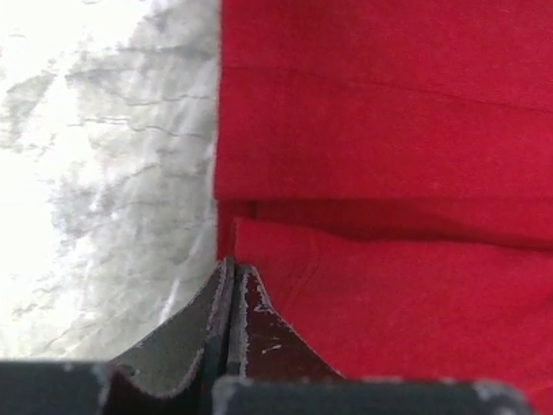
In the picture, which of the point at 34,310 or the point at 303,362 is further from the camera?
the point at 34,310

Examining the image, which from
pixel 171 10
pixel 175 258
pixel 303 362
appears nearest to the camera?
pixel 303 362

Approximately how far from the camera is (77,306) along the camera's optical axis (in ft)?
0.547

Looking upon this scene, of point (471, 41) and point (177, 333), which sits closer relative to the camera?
point (177, 333)

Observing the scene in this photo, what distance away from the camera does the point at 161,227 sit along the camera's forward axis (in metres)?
0.165

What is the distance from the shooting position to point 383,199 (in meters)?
0.175

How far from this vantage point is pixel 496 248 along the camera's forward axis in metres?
0.190

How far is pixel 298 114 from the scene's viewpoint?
0.158 m

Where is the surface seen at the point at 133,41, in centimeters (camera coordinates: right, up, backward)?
(-4.0, 4.6, -14.6)

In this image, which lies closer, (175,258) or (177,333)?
(177,333)

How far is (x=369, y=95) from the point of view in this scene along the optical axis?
0.162 metres

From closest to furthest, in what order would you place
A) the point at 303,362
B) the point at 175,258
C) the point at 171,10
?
1. the point at 303,362
2. the point at 171,10
3. the point at 175,258

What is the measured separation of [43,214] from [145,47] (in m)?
0.057

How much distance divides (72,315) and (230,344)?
0.098 metres

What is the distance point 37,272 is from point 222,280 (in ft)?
0.227

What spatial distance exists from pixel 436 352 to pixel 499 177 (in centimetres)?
6.8

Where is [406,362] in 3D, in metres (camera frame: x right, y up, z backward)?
(0.048, -0.058, -0.198)

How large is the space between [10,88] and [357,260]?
0.116 m

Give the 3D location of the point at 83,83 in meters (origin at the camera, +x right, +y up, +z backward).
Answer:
(-0.054, 0.035, -0.146)

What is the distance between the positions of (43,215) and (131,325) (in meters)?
0.046

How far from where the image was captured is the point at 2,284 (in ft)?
0.519

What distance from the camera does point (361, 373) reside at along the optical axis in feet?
0.644

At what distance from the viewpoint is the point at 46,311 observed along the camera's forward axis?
165mm
